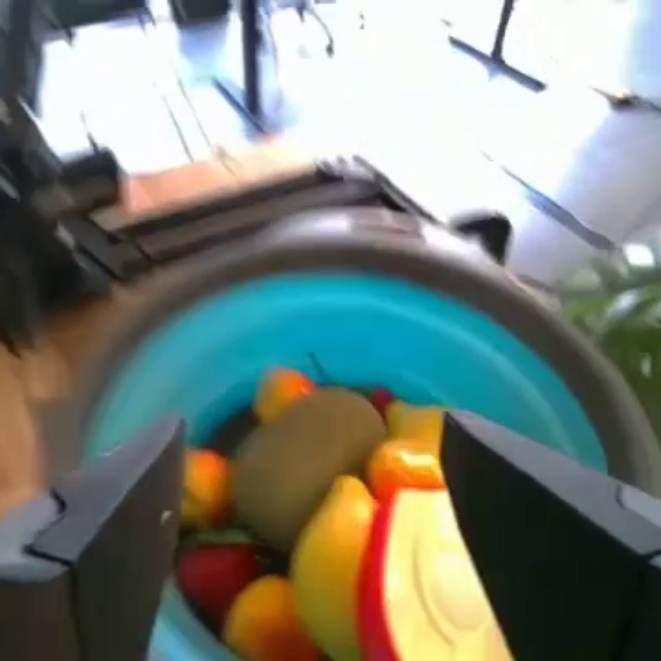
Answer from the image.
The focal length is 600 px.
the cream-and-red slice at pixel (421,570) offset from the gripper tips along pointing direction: 4.3 centimetres
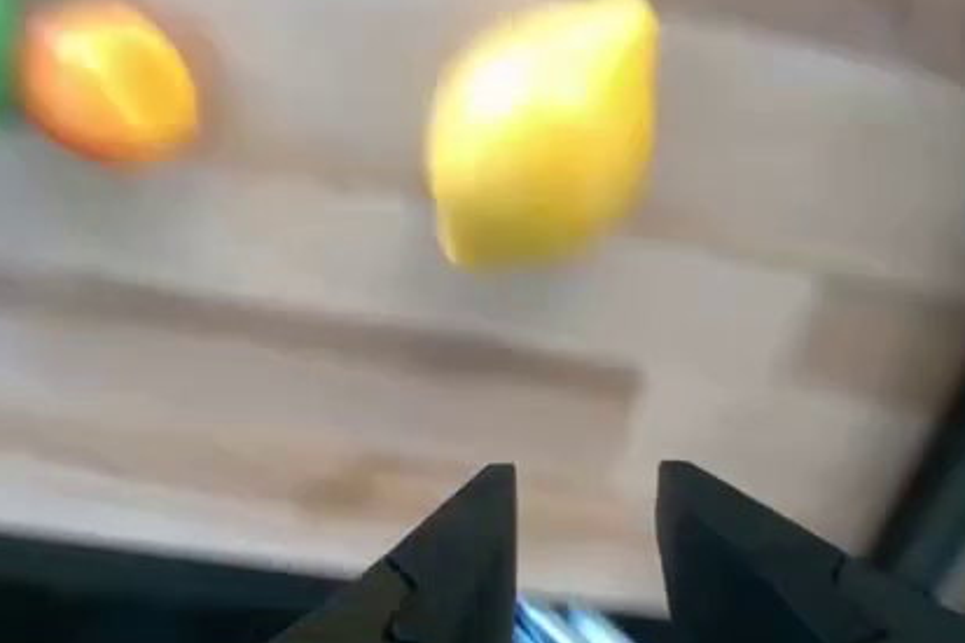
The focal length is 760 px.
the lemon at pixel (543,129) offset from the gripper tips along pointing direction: 4.9 centimetres
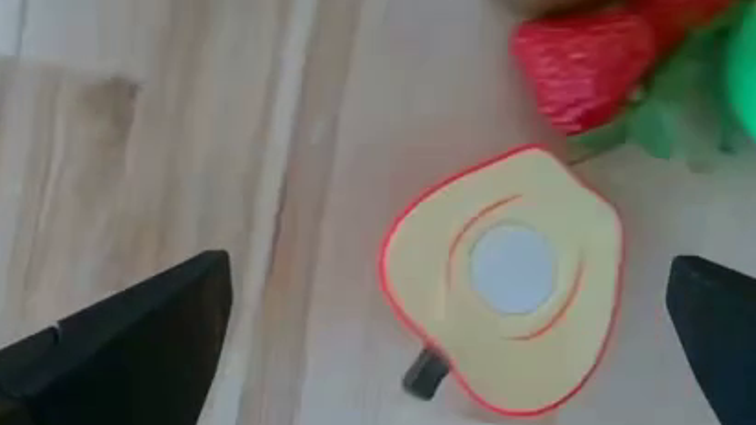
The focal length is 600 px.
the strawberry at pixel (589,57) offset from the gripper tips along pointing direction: 4.4 centimetres
